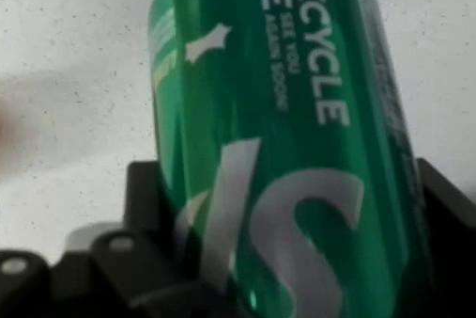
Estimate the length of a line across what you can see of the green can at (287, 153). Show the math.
Actual span: about 5.1 cm
Edge pixels: (163, 181), (406, 128)
Span in the image = sqrt((406 - 163)^2 + (181 - 128)^2) = 249 px
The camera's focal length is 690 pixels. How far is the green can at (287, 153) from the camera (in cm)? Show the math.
Distance = focal length * actual span / span in the image = 690 * 5.1 / 249 = 14.1 cm
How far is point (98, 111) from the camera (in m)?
0.56
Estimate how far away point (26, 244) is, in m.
0.65
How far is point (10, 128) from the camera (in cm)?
55.7
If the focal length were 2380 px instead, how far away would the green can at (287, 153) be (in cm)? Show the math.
Distance = focal length * actual span / span in the image = 2380 * 5.1 / 249 = 48.7 cm
